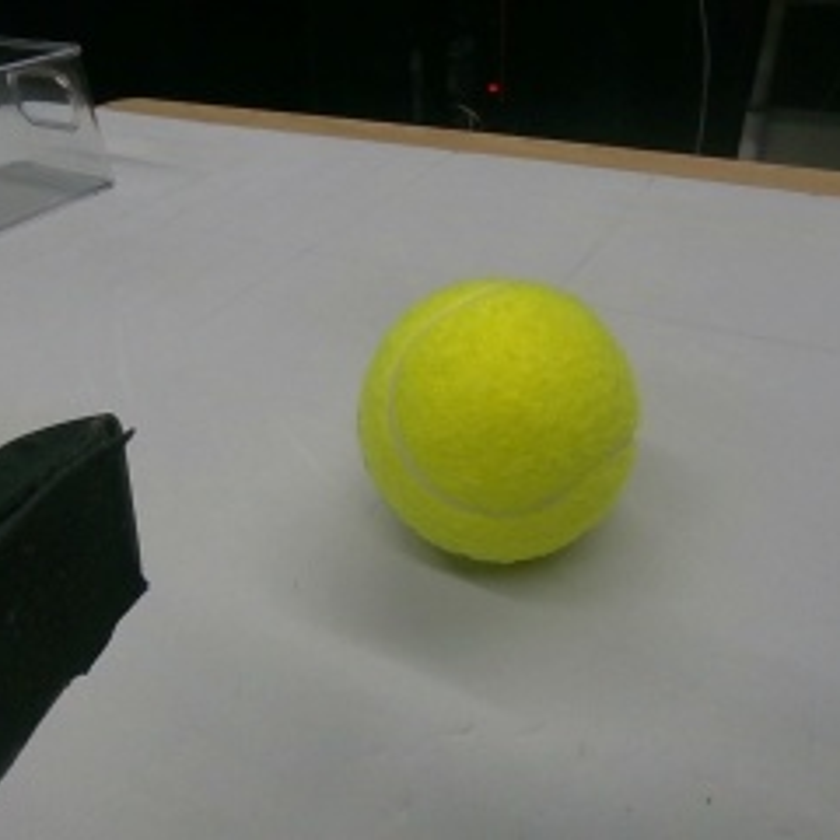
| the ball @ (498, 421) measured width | 6 centimetres |
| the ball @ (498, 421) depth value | 15 centimetres |
